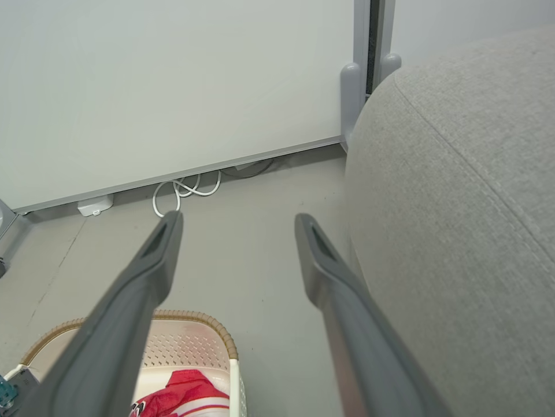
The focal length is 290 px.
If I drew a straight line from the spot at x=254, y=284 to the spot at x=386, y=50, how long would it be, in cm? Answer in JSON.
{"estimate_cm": 52.8}
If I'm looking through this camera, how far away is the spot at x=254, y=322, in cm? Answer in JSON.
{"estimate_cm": 48.8}
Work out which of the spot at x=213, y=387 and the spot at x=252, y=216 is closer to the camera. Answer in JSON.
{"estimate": "spot at x=213, y=387"}
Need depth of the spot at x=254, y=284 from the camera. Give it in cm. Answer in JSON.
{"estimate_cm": 53.8}
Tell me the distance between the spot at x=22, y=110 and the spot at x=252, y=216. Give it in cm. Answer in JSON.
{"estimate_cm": 55.3}
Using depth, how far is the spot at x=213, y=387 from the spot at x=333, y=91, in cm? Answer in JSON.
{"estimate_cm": 58.5}
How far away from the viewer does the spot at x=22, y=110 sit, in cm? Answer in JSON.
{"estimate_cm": 52.4}
